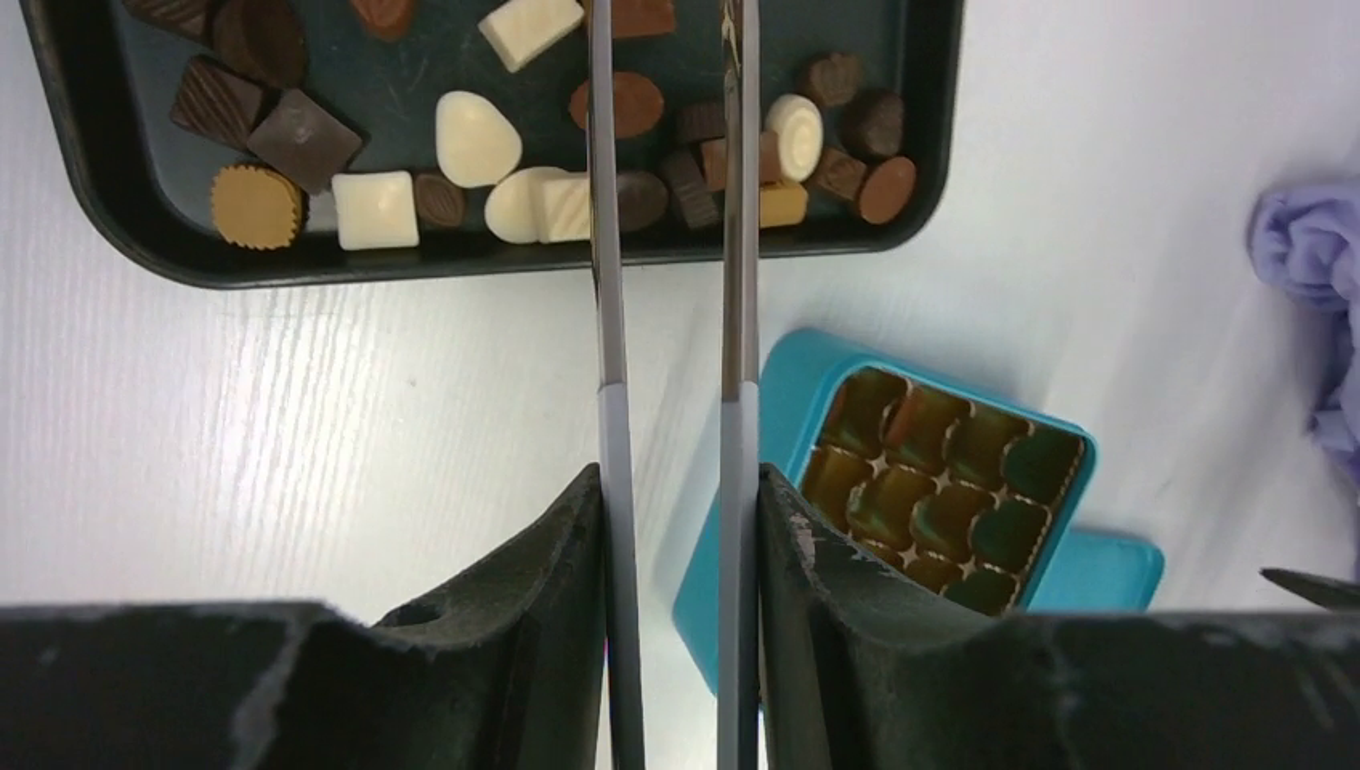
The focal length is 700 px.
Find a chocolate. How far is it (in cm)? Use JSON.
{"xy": [303, 143], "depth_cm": 24.2}
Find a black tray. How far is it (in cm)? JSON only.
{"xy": [143, 167], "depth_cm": 24.0}
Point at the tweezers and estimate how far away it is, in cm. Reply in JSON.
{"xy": [738, 474], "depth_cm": 12.6}
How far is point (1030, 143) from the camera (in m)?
0.370
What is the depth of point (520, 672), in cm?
6.9
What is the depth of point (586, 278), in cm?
30.8
